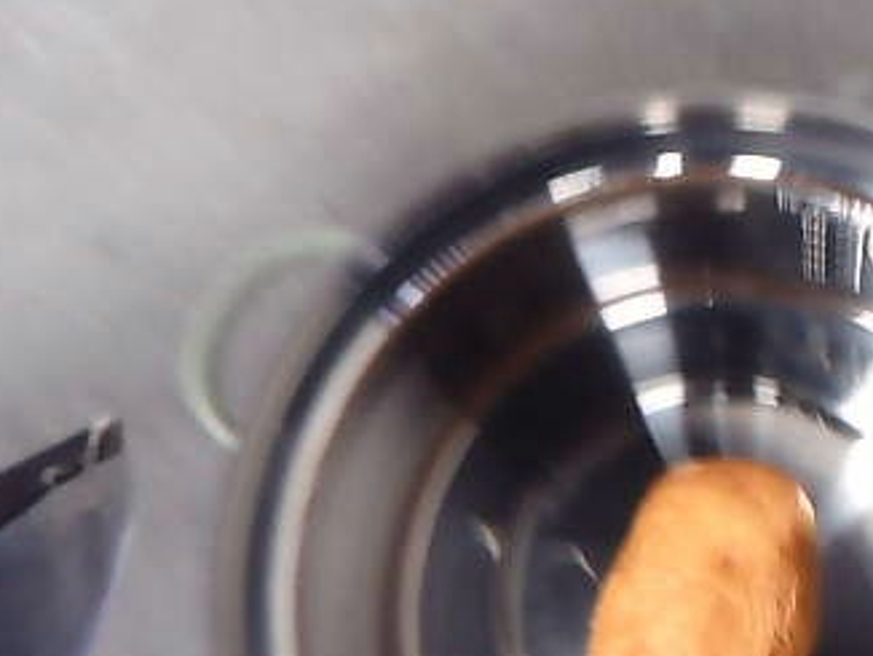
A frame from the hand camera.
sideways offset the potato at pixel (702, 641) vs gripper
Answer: right: 36mm
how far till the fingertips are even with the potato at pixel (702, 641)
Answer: roughly 127mm
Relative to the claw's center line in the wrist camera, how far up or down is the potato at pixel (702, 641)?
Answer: down: 133mm
